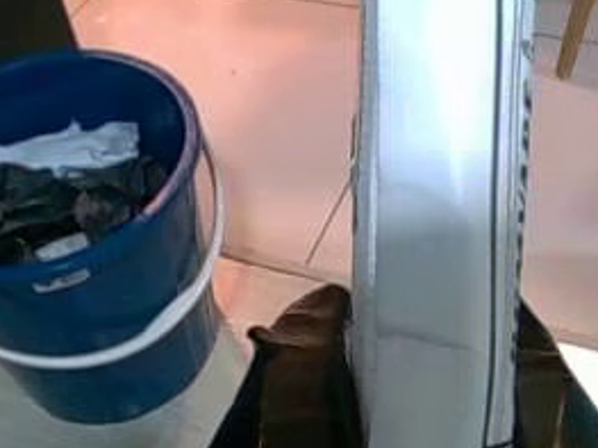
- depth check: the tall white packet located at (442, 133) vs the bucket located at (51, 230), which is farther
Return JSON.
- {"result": "bucket"}
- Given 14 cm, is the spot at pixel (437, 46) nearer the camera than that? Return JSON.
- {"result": true}
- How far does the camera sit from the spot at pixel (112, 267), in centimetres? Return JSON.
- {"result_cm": 74.8}
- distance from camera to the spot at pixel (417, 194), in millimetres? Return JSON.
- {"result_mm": 66}
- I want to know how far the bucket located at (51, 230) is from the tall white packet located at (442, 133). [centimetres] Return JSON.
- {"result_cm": 81.1}
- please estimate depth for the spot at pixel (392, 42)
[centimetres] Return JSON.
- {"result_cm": 6.7}
